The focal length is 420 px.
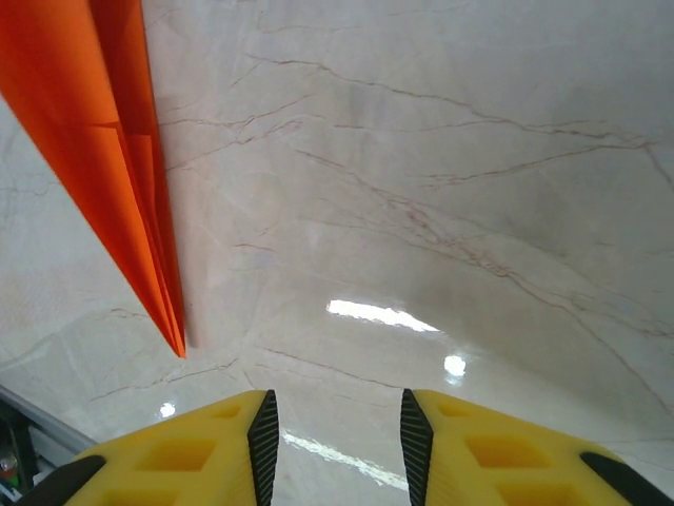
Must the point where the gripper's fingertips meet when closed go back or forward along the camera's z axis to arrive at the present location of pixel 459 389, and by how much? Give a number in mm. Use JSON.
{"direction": "forward", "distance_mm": 20}

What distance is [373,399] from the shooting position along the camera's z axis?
0.424 feet

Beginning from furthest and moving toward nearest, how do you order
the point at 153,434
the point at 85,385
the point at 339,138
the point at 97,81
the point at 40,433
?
1. the point at 40,433
2. the point at 85,385
3. the point at 97,81
4. the point at 339,138
5. the point at 153,434

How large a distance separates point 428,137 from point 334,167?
2.8 centimetres

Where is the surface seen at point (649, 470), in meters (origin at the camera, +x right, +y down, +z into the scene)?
(0.071, 0.049, 0.092)

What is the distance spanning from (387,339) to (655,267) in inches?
2.62

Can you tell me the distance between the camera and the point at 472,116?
9.5 cm

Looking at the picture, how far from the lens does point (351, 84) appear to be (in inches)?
4.28

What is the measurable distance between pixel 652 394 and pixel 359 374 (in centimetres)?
7.4

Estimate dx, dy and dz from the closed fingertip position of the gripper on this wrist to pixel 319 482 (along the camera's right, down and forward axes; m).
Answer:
(-0.006, 0.049, 0.058)

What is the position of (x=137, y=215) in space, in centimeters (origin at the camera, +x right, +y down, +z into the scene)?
(-7.2, -1.4, 15.2)

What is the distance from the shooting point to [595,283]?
0.089 m

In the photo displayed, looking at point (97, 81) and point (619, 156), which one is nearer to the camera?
point (619, 156)

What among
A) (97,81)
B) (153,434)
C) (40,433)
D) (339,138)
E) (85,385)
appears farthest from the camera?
(40,433)

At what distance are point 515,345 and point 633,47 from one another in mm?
67

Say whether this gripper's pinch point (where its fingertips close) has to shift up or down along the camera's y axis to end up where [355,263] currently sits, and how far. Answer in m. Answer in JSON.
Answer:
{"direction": "up", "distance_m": 0.033}

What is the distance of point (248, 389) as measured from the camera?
161mm

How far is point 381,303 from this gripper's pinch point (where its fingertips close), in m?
0.036

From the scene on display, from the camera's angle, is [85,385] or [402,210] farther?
[85,385]

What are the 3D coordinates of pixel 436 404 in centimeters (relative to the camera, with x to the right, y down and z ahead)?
(2.0, 2.9, 8.0)

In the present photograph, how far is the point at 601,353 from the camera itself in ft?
0.302

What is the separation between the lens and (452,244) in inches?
4.11

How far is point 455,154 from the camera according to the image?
9.9 cm

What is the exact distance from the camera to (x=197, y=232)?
0.155m

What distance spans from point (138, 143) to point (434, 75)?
10.8cm

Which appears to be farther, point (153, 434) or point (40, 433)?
point (40, 433)
